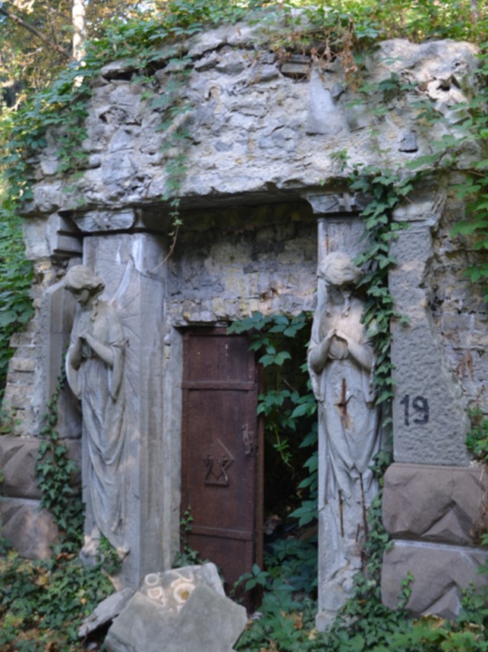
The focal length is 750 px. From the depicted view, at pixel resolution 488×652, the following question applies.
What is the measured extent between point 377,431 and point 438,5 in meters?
2.57

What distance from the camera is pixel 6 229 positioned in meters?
7.39

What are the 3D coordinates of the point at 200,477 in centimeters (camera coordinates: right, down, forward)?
(-31, 108, 534)

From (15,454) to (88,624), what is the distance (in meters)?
1.38

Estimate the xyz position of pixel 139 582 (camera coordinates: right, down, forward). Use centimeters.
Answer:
(-71, 174, 503)

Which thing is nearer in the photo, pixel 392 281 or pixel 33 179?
pixel 392 281

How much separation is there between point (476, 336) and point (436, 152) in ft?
3.37

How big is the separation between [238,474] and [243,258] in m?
1.50

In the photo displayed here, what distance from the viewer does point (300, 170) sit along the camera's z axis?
14.7ft

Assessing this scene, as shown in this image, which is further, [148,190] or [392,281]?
[148,190]

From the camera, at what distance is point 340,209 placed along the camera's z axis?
4472mm

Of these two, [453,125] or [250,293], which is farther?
[250,293]

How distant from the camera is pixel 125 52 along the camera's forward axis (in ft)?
16.7

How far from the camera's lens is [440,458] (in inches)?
157

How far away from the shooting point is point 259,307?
5.12m

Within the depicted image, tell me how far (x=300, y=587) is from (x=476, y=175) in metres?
2.84

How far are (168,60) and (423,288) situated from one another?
2.30 metres

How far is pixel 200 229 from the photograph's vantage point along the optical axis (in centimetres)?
537

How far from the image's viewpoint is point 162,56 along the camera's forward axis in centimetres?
491

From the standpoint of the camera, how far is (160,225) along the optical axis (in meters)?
5.32

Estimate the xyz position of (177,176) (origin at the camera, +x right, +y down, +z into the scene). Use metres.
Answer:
(-0.43, -0.96, 4.86)
